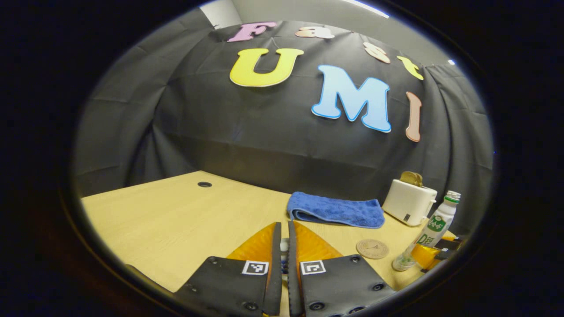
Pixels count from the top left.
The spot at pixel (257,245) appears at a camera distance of 3.6 inches.
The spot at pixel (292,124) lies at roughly 24.5 inches from the camera.
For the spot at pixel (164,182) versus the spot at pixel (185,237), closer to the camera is the spot at pixel (185,237).
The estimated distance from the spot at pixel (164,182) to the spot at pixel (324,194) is 27.9 inches.
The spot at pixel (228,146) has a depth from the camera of 25.6 inches.
